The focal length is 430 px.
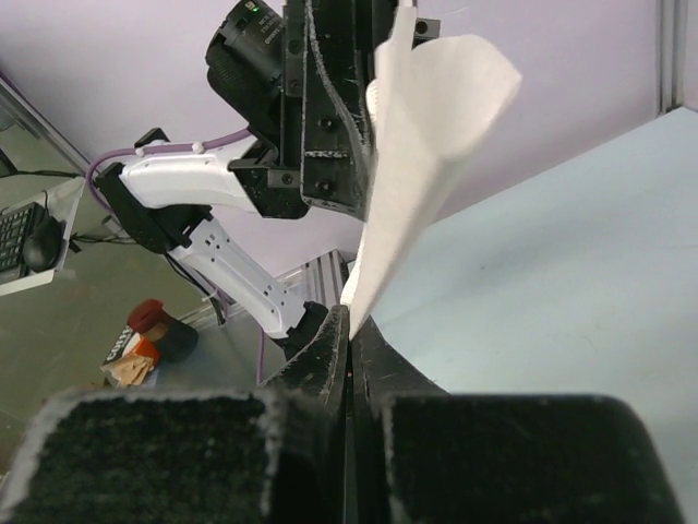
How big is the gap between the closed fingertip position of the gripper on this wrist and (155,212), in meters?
0.433

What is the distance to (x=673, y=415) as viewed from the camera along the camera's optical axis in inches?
18.35

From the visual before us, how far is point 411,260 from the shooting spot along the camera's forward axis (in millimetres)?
835

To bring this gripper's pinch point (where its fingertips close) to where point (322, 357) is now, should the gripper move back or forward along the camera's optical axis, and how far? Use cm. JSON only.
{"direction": "back", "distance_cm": 5.4}

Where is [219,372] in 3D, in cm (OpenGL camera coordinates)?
(-27.1, -21.9, -86.0)

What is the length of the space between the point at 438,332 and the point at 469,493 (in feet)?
2.217

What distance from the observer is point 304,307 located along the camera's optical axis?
64.0 centimetres

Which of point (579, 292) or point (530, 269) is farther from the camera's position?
point (530, 269)

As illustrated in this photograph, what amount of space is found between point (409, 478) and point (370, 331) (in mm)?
83

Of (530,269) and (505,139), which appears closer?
(530,269)

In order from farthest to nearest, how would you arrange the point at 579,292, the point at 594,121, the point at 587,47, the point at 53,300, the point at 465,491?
the point at 53,300 > the point at 594,121 > the point at 587,47 > the point at 579,292 > the point at 465,491

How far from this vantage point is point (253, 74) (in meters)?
0.283

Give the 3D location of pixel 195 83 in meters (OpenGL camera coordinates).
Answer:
(-0.263, 0.301, -0.704)

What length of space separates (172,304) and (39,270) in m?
0.501

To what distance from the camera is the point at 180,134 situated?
0.755 meters

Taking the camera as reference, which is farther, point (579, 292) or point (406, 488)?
point (579, 292)

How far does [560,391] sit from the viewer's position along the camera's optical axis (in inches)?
21.10

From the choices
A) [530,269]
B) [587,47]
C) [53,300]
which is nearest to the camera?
[530,269]

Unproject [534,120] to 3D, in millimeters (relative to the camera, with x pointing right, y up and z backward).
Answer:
(356, 283, -834)

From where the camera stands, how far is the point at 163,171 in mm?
430

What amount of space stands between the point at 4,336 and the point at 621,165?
2.745 metres

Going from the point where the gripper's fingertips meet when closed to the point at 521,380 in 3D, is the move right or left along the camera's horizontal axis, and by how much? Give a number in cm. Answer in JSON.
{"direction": "right", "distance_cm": 22.7}

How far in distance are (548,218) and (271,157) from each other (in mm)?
577

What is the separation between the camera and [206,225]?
0.553 meters

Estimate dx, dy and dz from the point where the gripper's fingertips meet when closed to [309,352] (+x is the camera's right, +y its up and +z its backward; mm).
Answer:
(-9, -4, 50)

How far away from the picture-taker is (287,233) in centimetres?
93.9

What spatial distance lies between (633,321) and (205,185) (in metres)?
0.553
